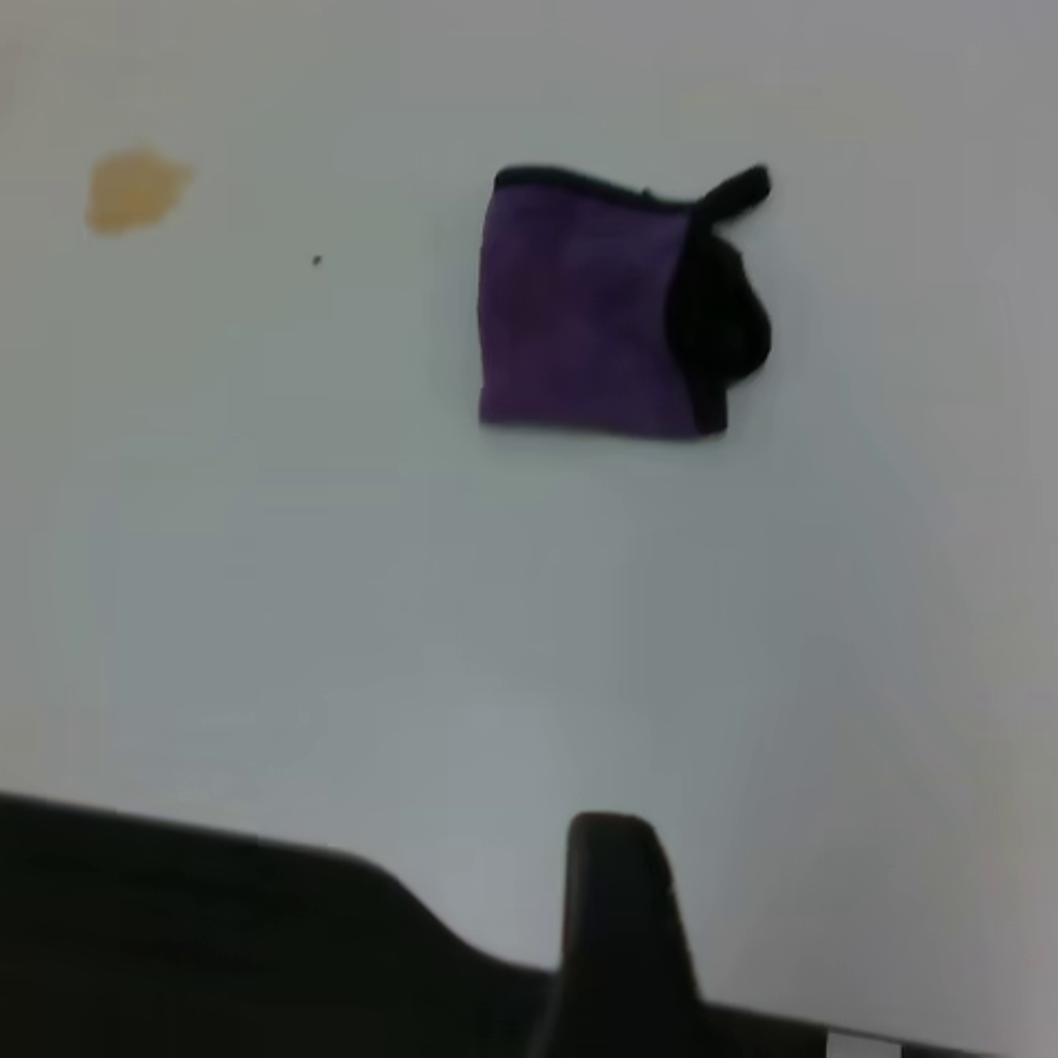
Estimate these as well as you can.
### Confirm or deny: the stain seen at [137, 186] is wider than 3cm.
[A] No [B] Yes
B

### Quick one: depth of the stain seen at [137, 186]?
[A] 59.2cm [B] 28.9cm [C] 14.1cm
A

